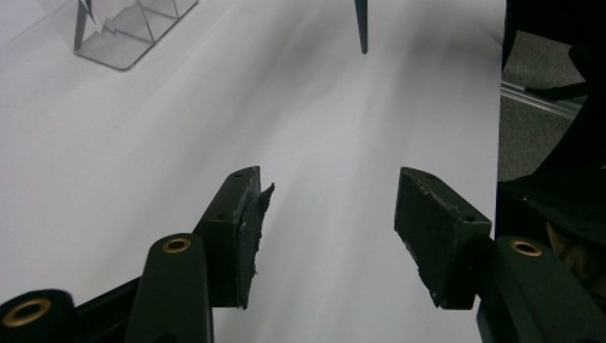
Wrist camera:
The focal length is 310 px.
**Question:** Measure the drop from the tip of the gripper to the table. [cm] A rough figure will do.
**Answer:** I'd estimate 11 centimeters.

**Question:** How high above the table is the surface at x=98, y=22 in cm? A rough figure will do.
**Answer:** Its height is 4 centimeters.

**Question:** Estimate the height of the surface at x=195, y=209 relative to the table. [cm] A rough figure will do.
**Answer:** Its height is 0 centimeters.

